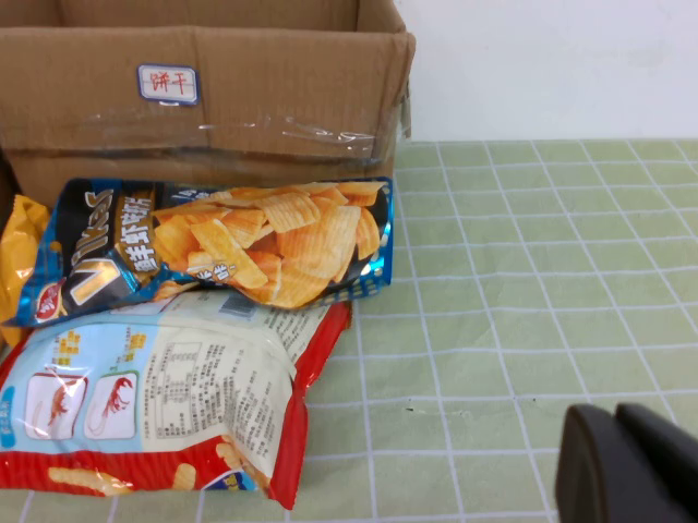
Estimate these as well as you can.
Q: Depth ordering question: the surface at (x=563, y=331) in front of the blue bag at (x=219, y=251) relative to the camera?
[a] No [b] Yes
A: a
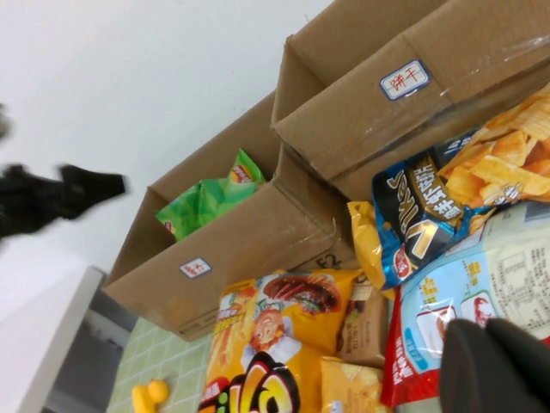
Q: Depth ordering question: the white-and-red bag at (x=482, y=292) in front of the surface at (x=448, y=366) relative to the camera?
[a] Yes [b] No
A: b
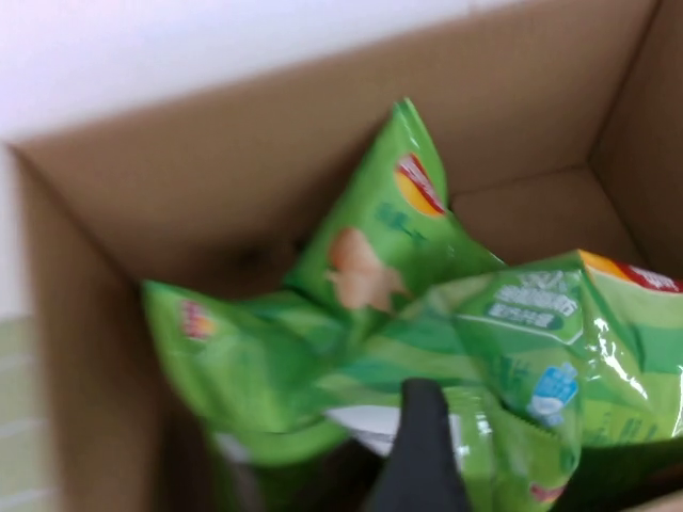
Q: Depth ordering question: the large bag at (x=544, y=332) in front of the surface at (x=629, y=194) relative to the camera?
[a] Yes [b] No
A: a
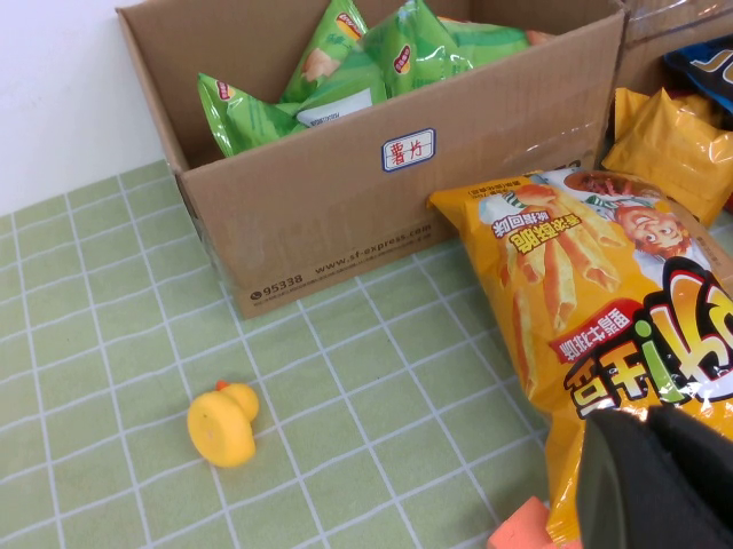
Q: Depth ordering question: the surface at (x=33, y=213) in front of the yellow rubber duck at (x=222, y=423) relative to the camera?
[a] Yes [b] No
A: b
